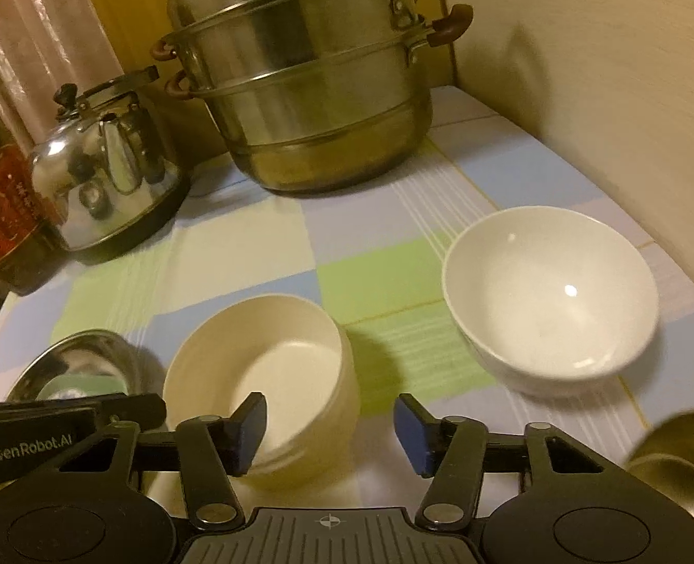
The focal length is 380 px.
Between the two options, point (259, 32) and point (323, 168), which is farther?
point (323, 168)

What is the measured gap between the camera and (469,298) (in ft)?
0.704

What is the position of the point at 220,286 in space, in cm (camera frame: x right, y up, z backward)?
(-11.9, -0.4, -35.5)

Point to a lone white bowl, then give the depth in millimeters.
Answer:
[548,298], 223 millimeters

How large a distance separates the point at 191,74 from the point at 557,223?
0.388 meters

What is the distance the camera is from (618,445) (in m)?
0.168

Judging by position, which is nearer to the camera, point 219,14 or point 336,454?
point 336,454

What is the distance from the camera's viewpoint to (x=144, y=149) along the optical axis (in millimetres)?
432

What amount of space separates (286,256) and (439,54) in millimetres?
457

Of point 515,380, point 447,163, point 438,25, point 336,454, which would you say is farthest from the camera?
point 447,163

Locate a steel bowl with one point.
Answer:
(683, 474)

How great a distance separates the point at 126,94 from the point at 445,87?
48.9cm

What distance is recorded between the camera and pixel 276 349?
9.18 inches

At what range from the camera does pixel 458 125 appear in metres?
0.472

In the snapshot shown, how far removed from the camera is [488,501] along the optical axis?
6.05 inches

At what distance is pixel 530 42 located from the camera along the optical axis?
35.2 centimetres

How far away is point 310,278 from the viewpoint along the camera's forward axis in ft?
1.084

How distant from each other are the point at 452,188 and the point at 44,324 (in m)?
0.529

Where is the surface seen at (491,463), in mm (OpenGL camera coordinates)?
(36, -43, -82)
